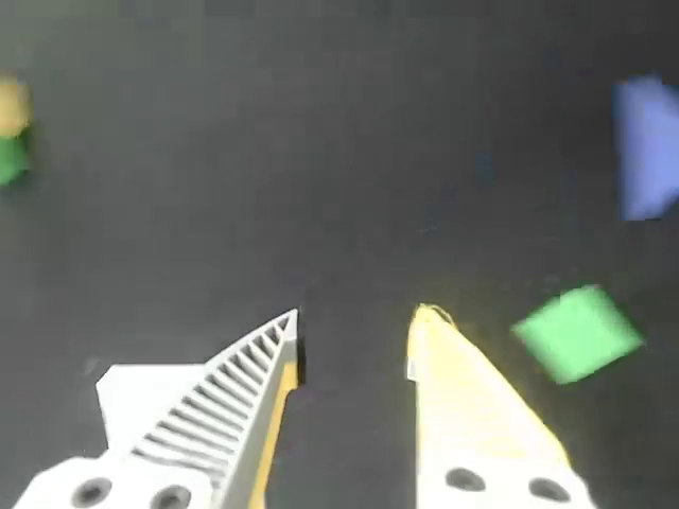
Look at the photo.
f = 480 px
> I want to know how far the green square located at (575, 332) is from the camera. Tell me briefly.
Measured from the camera, the green square located at (575, 332) is 23.7 cm away.
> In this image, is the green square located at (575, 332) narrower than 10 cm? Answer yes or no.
yes
